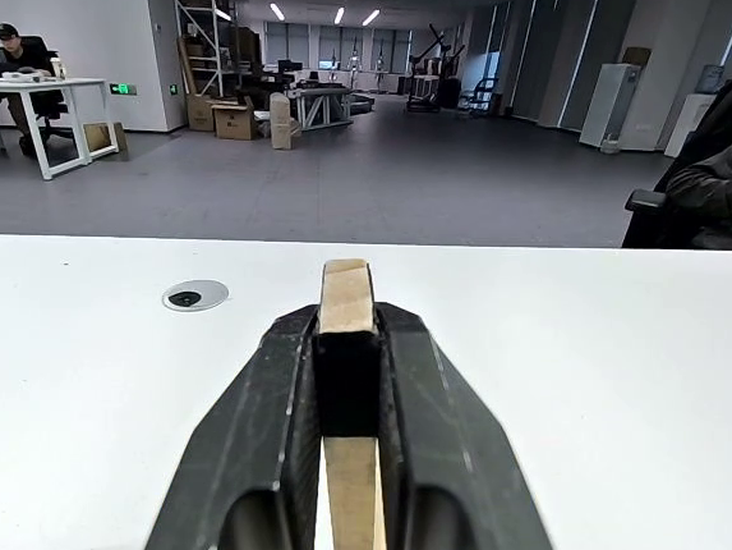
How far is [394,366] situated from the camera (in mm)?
69

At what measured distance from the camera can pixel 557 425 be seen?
0.252 metres

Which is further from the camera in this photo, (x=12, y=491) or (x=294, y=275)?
(x=294, y=275)

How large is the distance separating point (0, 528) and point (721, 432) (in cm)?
41.3

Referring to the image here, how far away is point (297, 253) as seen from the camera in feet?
1.470

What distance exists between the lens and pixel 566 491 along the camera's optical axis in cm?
21.0

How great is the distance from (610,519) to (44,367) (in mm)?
362

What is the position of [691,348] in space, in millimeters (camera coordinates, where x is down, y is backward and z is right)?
(63, -340, 277)

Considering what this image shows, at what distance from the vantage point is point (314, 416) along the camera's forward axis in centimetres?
7.4

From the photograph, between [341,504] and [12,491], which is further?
[12,491]

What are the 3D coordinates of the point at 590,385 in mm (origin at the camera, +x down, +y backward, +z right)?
(81, -288, 164)

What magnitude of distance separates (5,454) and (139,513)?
0.305 feet

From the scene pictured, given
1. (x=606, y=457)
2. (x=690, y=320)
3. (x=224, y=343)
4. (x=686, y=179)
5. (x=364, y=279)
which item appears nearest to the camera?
(x=364, y=279)

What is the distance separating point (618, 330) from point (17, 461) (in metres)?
0.448

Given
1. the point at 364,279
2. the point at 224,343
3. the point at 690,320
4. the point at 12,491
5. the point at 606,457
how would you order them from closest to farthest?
the point at 364,279 → the point at 12,491 → the point at 606,457 → the point at 224,343 → the point at 690,320

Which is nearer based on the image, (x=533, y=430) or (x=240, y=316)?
(x=533, y=430)

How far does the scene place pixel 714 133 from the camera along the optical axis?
1.188 m

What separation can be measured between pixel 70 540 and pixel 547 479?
24.2cm

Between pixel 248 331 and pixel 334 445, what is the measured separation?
0.248m

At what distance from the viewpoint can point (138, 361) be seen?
0.275 metres

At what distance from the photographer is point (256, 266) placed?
0.416 m

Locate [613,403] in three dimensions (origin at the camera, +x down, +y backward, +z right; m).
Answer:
(0.089, -0.273, 0.172)

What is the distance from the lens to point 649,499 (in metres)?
0.210
